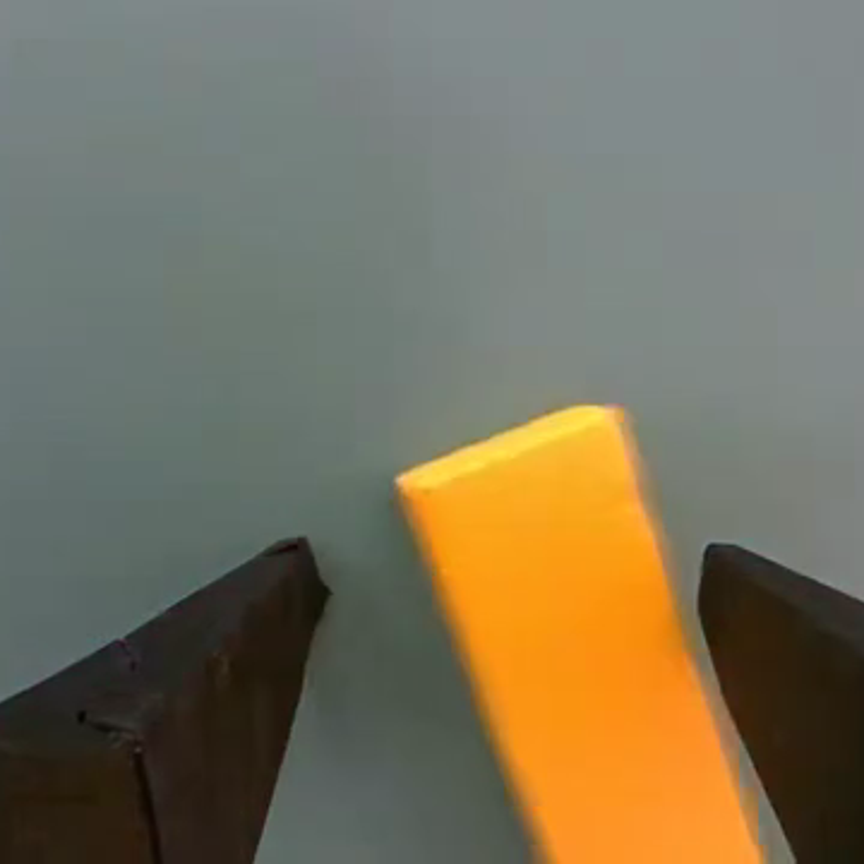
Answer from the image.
Relative to the claw's center line in the wrist camera, how far up or down is the yellow block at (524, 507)?
0.6 in up
What's the depth to the yellow block?
A. 1.9 in B. 0.5 in C. 0.9 in D. 3.7 in
D
